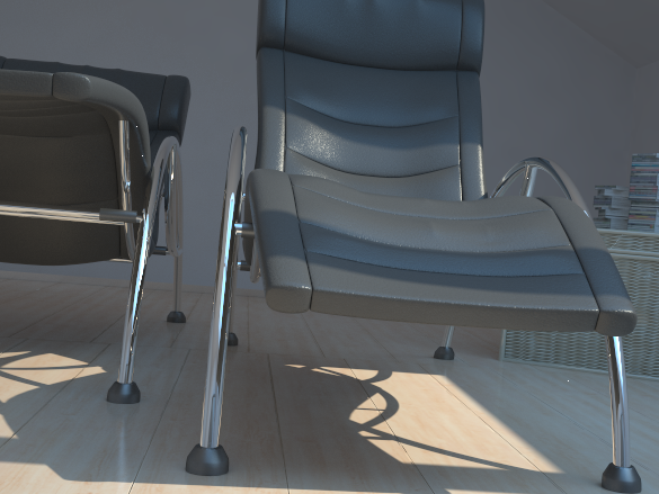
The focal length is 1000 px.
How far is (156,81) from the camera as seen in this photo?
3.79m

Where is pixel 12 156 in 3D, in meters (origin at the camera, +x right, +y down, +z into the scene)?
(-0.79, -0.22, 2.59)

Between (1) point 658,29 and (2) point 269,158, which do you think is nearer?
(2) point 269,158

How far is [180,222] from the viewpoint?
12.2 feet

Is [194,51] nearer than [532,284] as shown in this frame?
No

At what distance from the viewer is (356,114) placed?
10.1ft

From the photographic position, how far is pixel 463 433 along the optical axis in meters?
2.23

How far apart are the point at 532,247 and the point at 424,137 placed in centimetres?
120

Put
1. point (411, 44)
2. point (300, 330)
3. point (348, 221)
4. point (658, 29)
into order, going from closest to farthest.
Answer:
1. point (348, 221)
2. point (411, 44)
3. point (300, 330)
4. point (658, 29)

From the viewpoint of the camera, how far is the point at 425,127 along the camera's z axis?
3.05 metres

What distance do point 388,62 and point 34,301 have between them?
2.07 metres

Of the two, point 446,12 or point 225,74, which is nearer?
point 446,12

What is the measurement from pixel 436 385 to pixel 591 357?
0.82 meters

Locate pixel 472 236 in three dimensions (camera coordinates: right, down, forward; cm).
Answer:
(27, -2, 190)

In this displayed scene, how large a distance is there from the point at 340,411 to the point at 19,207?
3.06 ft

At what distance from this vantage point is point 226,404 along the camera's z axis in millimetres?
2379

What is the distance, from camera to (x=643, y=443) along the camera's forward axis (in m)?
2.25

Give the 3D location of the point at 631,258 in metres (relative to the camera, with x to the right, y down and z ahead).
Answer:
(1.05, 0.04, 3.39)

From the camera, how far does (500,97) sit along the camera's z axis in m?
5.68

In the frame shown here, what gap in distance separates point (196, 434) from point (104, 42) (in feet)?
12.7

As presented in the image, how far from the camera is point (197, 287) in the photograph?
558 centimetres

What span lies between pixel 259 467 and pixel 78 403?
638 mm

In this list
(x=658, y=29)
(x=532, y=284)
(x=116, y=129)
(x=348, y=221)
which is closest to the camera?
(x=532, y=284)
